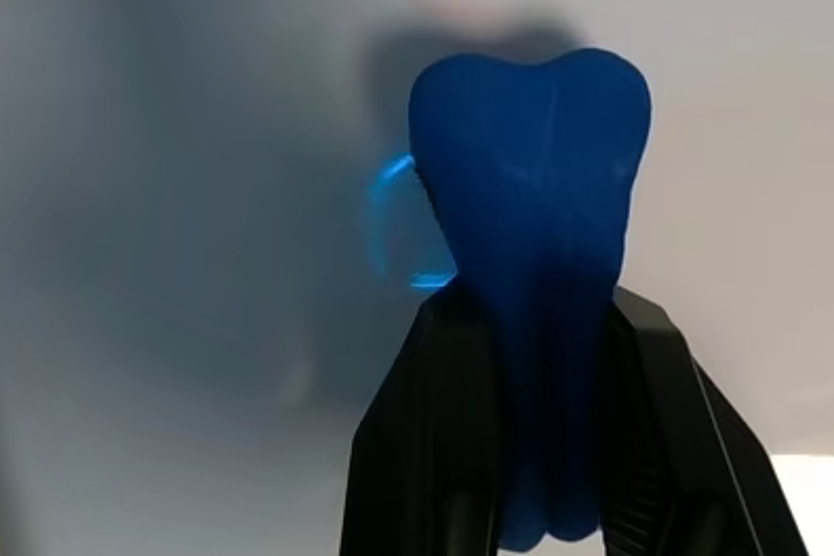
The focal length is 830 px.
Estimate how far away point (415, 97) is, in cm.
11.8
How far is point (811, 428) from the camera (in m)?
0.17
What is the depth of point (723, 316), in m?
0.17
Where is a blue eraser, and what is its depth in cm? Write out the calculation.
Location: (525, 152)
Endpoints: (527, 67), (550, 533)
Size in pixels = sqrt((550 - 527)^2 + (533 - 67)^2) = 467 px
Real size ≈ 7.1 cm
Depth = focal length * real size / size in pixels = 830 * 7.1 / 467 = 12.6 cm
